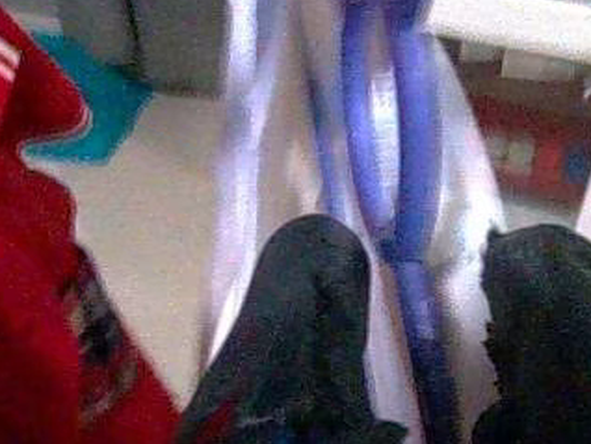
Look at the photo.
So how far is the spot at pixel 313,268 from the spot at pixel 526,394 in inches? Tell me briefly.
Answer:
roughly 1.1 inches
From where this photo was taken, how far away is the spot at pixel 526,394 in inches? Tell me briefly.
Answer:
2.9 inches or so.
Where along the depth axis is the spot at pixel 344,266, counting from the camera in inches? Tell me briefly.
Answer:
That's 3.4 inches.
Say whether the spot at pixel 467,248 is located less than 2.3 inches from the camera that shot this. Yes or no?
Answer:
No
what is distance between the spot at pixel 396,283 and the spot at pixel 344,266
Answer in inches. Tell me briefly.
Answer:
It's about 0.8 inches.
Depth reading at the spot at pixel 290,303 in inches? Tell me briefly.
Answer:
The depth is 3.1 inches.
